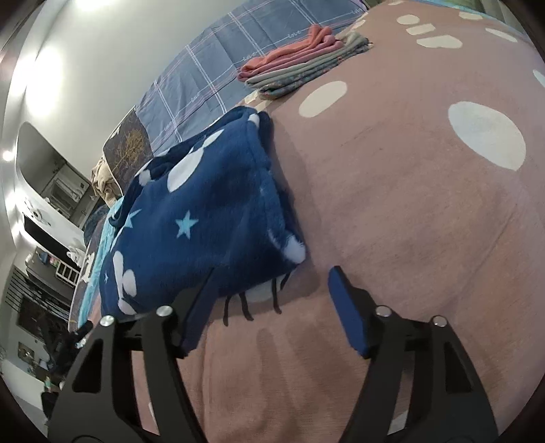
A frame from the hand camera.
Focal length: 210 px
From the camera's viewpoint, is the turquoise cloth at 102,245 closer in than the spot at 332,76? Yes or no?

no

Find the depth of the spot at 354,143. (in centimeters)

Roughly 14.7 centimeters.

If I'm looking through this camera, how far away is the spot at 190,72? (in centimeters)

Approximately 89.1 centimeters.

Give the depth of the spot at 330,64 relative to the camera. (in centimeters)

That's 26.8 centimeters.

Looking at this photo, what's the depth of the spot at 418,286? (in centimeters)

It's 7.5 centimeters away.

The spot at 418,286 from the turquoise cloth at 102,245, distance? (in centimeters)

~108.5 centimeters

